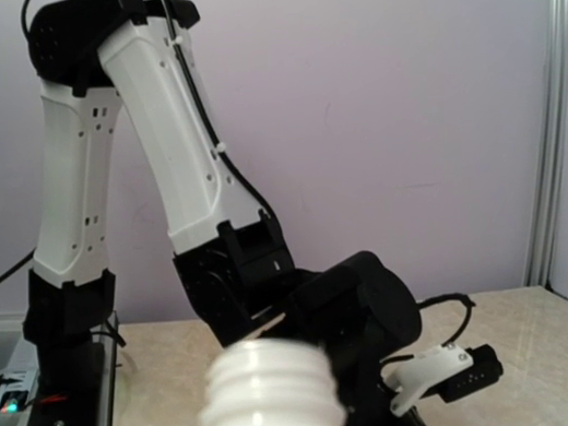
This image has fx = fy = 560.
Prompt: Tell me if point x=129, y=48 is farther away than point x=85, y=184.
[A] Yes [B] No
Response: B

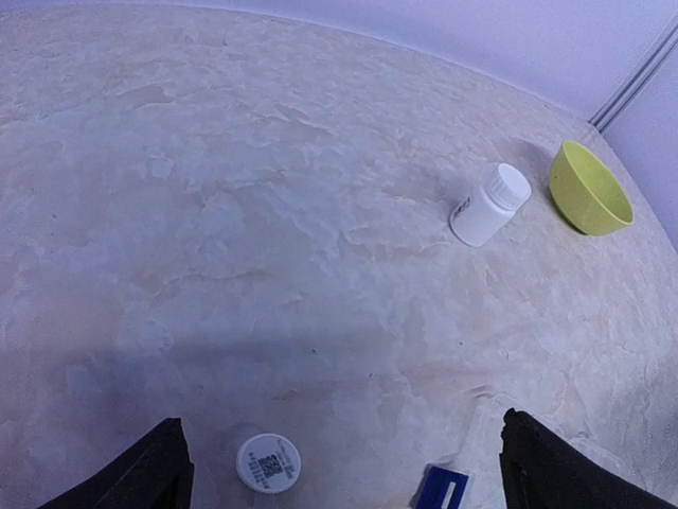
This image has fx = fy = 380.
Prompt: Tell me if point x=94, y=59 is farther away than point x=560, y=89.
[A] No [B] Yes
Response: A

